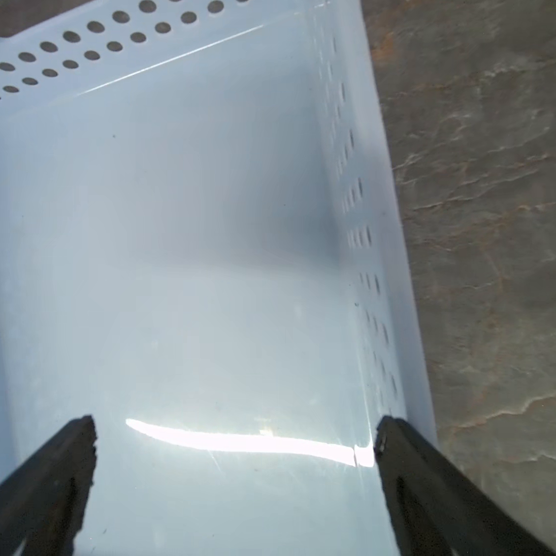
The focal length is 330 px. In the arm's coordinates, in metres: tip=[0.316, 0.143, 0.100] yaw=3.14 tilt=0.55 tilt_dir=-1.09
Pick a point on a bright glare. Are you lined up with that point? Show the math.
Bright glare: pixel (212, 441)
Where the gripper would land: (275, 360)
Gap right in the picture: about -0.036 m
Gap up in the picture: about -0.046 m
Picture right, in the arm's axes = (cos(yaw), sin(yaw)) = (cos(3.14), sin(3.14)) = (-1.000, 0.002)
Picture up, in the arm's axes = (-sin(yaw), cos(yaw)) = (-0.002, -1.000)
Move = gap right * picture right + gap up * picture up = -0.036 * (-1.000, 0.002) + (-0.046) * (-0.002, -1.000) = (0.036, 0.046) m
New position = tip + move = (0.316, 0.143) + (0.036, 0.046) = (0.352, 0.189) m
Distance to move = sqrt(0.036^2 + 0.046^2) = 0.058 m
Lined up (within 0.02 m)? 0.058 >= 0.02, so no
